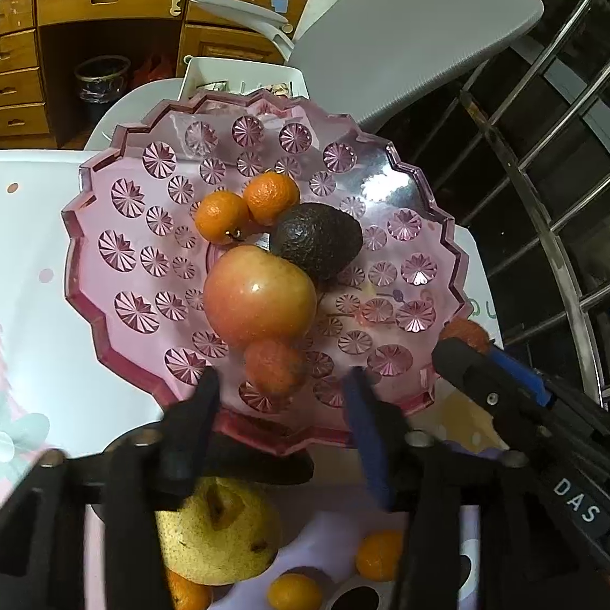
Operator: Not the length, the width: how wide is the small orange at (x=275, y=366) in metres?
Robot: 0.032 m
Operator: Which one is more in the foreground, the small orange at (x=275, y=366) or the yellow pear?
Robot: the yellow pear
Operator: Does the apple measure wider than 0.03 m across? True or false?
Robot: true
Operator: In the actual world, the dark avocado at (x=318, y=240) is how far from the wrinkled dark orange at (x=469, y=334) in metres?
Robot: 0.113 m
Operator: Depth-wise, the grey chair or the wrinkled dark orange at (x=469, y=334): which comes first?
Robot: the wrinkled dark orange
